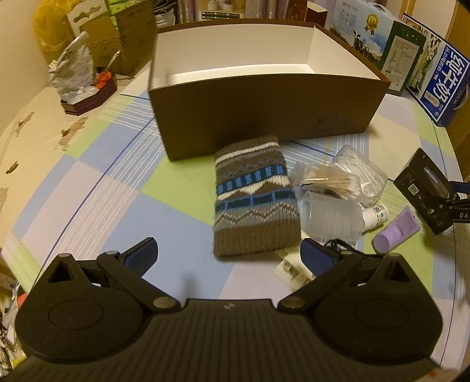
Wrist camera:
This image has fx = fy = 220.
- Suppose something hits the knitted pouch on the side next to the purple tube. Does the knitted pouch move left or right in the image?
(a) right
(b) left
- b
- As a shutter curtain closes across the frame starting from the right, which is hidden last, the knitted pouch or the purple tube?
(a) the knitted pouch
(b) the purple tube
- a
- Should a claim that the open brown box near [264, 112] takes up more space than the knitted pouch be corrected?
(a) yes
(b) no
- b
